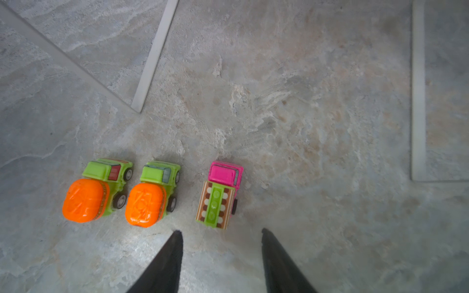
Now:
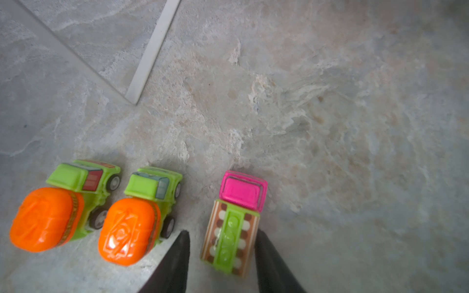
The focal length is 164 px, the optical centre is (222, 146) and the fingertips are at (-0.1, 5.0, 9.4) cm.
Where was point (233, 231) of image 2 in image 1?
[217, 200]
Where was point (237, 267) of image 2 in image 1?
[220, 223]
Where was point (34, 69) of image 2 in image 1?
[52, 85]
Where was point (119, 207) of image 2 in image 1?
[138, 188]
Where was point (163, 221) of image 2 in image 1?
[168, 199]
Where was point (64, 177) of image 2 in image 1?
[95, 170]
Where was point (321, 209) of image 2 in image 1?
[283, 185]
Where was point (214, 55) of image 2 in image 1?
[201, 69]
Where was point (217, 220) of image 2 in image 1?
[205, 194]
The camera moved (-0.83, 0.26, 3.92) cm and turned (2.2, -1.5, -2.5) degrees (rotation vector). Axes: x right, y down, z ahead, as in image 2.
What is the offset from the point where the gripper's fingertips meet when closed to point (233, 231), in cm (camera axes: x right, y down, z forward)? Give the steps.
Match in image 1: (217, 200)
Lens distortion: small
Corrected for the turn = (217, 200) rotated by (-2.2, 1.5, 2.5) degrees = (219, 207)
Disparity in y = 207 - 231 = -24 px
Pixels from centre = 207 - 146 = 61 px
Depth = (focal length × move down - pixels from centre × move ahead) / disparity = (164 × 0.26 - 61 × 3.92) / (-24) = (42.64 - 239.12) / (-24) = -196.48 / (-24) = 8.2 cm
Right of the camera ≈ 0.6 cm
Down from the camera ≈ 4.0 cm
From the fingertips = (right, down, depth) - fingertips = (0.6, 4.0, 8.2) - (-0.1, 5.0, 9.4) = (0.7, -1.0, -1.2) cm
Would the fingertips close on that exact spot? maybe
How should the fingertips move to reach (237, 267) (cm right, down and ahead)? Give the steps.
Match in image 1: (220, 223)
Lens distortion: small
Corrected for the turn = (220, 223) rotated by (-2.2, 1.5, 2.5) degrees = (221, 231)
Disparity in y = 231 - 267 = -36 px
Pixels from centre = 231 - 146 = 85 px
Depth = (focal length × move down - pixels from centre × move ahead) / disparity = (164 × 0.26 - 85 × 3.92) / (-36) = (42.64 - 333.2) / (-36) = -290.56 / (-36) = 8.1 cm
Right of the camera ≈ 0.8 cm
Down from the camera ≈ 5.6 cm
From the fingertips = (right, down, depth) - fingertips = (0.8, 5.6, 8.1) - (-0.1, 5.0, 9.4) = (0.9, 0.6, -1.3) cm
Would the fingertips close on that exact spot? yes
